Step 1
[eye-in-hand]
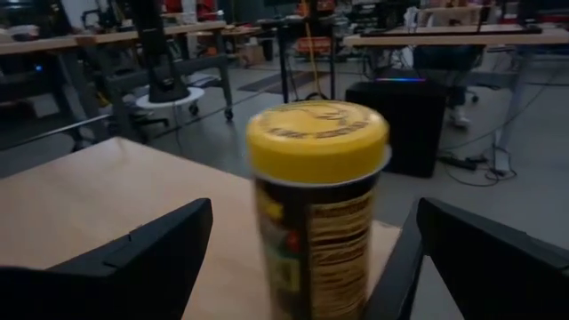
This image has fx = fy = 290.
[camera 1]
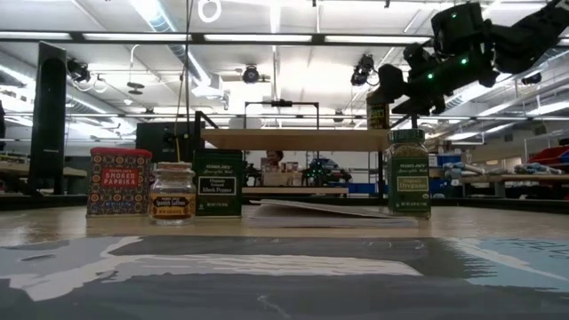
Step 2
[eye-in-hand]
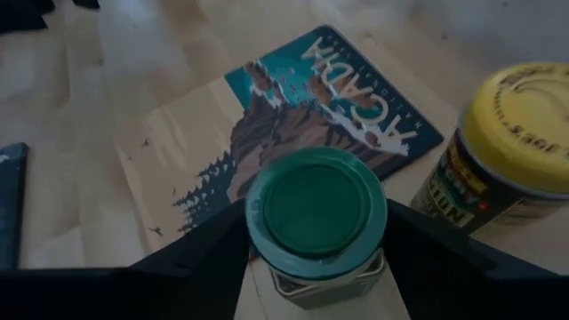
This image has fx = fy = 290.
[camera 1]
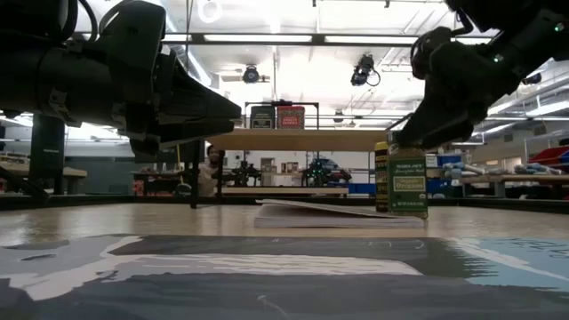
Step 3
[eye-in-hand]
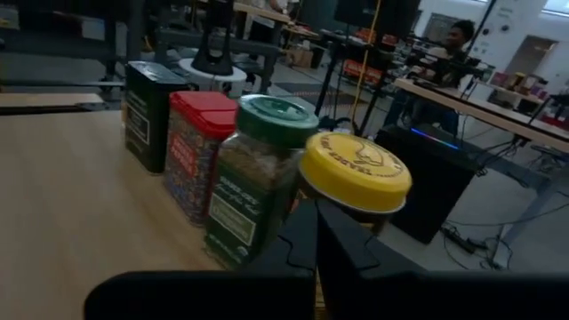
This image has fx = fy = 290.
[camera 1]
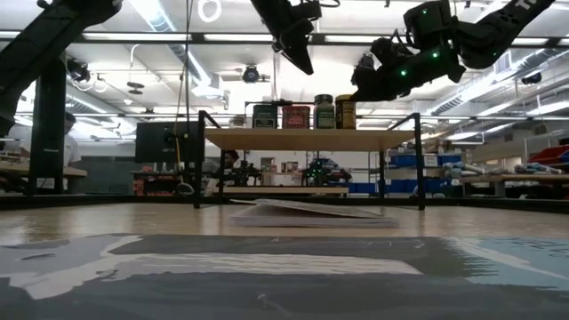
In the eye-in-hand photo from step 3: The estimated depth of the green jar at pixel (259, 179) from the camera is 0.15 meters.
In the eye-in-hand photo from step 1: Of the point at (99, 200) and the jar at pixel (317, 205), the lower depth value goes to the jar at pixel (317, 205).
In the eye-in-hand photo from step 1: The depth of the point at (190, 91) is 1.83 meters.
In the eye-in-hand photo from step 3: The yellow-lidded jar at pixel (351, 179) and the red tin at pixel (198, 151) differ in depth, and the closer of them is the yellow-lidded jar.
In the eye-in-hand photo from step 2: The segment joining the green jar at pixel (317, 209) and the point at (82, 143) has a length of 0.28 meters.
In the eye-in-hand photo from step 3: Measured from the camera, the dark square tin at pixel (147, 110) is 0.23 meters away.
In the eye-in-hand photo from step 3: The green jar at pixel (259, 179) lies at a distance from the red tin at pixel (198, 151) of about 0.06 meters.
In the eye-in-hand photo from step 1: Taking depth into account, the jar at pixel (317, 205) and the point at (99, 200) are 0.26 meters apart.
